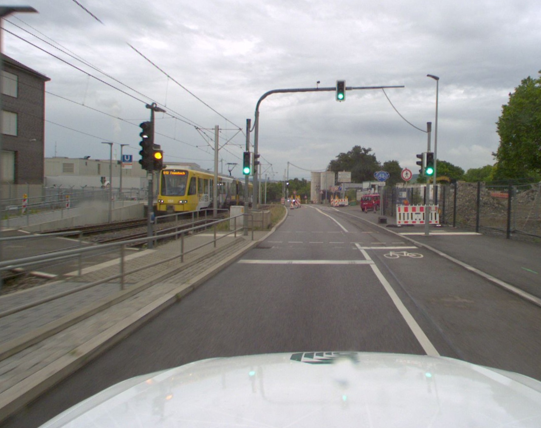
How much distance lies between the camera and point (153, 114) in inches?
500

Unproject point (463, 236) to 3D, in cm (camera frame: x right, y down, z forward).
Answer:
(699, 82, 1413)

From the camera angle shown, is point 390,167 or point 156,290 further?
point 390,167

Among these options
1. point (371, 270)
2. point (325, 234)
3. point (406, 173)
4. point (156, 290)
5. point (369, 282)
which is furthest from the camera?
point (406, 173)

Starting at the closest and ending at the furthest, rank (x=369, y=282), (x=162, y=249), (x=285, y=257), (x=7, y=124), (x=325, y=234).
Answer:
(x=369, y=282) < (x=285, y=257) < (x=162, y=249) < (x=325, y=234) < (x=7, y=124)

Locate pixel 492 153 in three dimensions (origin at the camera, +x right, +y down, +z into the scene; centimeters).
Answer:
(4282, -1139, 7402)

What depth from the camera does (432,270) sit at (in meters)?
8.14

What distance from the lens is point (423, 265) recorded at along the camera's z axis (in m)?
8.58

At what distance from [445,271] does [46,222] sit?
61.1 feet

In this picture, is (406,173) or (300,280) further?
(406,173)

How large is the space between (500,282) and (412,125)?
35.9ft

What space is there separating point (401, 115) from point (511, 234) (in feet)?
21.7

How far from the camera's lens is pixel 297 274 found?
26.7 ft

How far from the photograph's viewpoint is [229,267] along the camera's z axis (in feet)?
29.7

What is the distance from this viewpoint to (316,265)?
9064 mm

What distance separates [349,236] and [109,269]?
921 cm

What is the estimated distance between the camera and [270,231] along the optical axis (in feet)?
57.7

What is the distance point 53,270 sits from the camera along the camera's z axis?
919 cm

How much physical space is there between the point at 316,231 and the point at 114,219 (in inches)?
572

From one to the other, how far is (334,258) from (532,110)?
73.4 meters

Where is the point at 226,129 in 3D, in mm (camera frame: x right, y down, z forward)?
(-3404, -6988, 34800)

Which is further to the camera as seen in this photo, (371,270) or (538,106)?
(538,106)

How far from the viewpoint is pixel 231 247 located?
11629 millimetres
